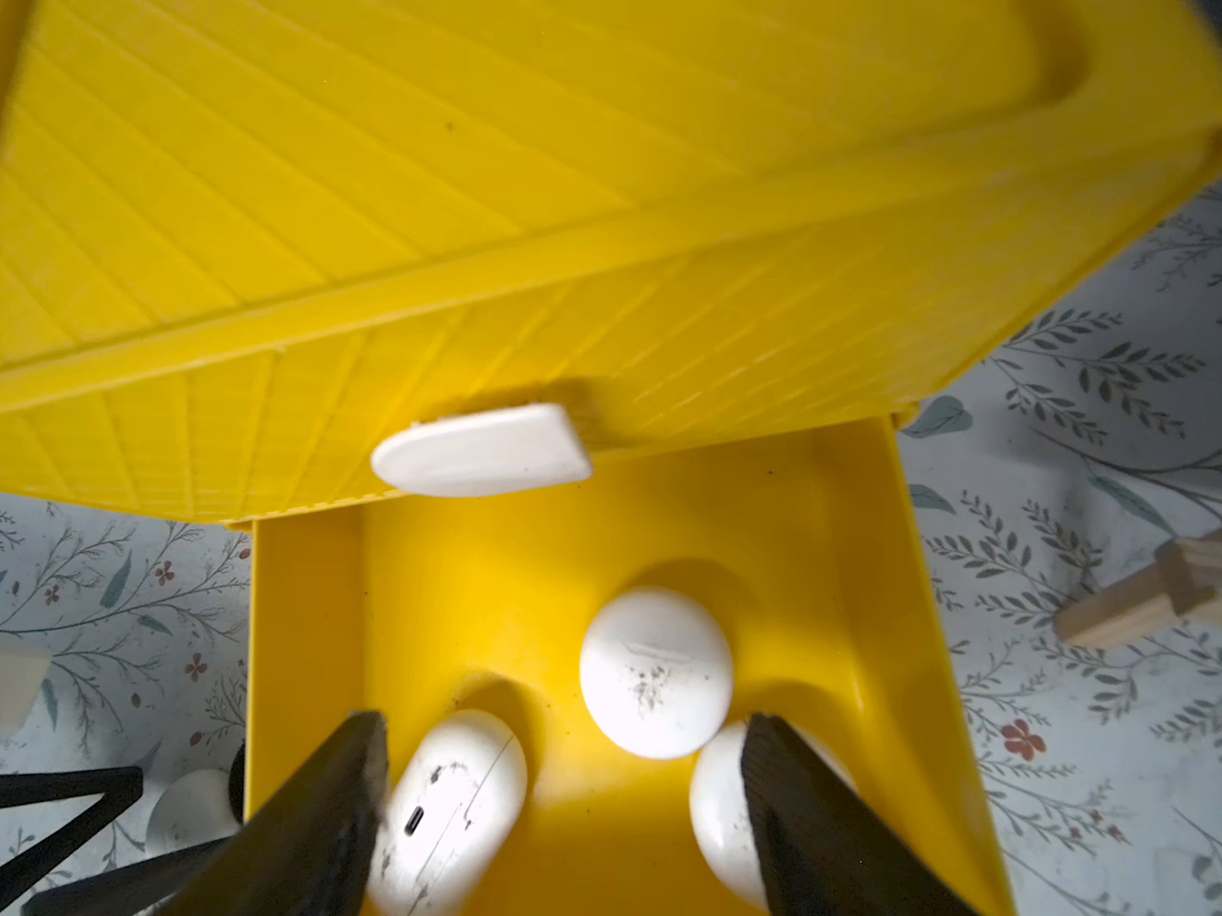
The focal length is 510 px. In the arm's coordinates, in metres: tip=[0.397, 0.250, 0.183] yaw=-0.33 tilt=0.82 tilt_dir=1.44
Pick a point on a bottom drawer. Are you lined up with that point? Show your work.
Bottom drawer: at (425, 606)
Going straight down, the gripper lands at: (617, 702)
Offset right in the picture ≈ -0.076 m
Offset up in the picture ≈ 0.029 m
Picture right, in the arm's axes = (cos(yaw), sin(yaw)) = (cos(-0.33), sin(-0.33)) = (0.946, -0.324)
Picture up, in the arm's axes = (-sin(yaw), cos(yaw)) = (0.324, 0.946)
Move = offset right · picture right + offset up · picture up = -0.076 · (0.946, -0.324) + 0.029 · (0.324, 0.946) = (-0.062, 0.052) m
New position = tip + move = (0.397, 0.250) + (-0.062, 0.052) = (0.335, 0.302) m
Length of the move = √((-0.062)² + 0.052²) = 0.081 m
Lined up (within 0.02 m)? 0.081 ≥ 0.02, so no
